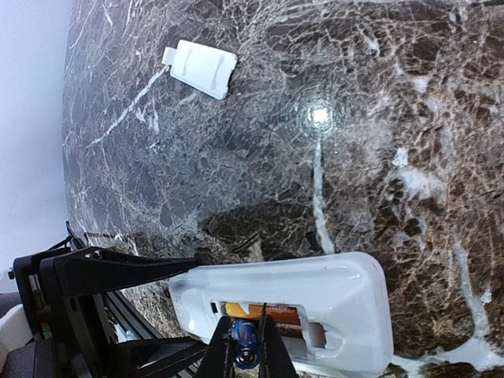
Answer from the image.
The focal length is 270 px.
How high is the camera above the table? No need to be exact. 89 mm
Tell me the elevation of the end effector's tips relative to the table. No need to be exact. 29 mm
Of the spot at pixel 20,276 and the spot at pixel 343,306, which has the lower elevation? the spot at pixel 343,306
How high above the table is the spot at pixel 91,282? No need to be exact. 67 mm
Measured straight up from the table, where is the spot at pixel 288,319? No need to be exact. 17 mm
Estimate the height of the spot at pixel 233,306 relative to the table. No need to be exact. 19 mm
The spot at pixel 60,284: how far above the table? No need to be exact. 83 mm
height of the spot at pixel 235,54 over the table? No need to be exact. 0 mm
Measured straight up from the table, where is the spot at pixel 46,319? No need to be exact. 96 mm
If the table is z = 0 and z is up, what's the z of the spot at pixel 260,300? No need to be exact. 19 mm
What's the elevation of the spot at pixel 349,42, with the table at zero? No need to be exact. 0 mm
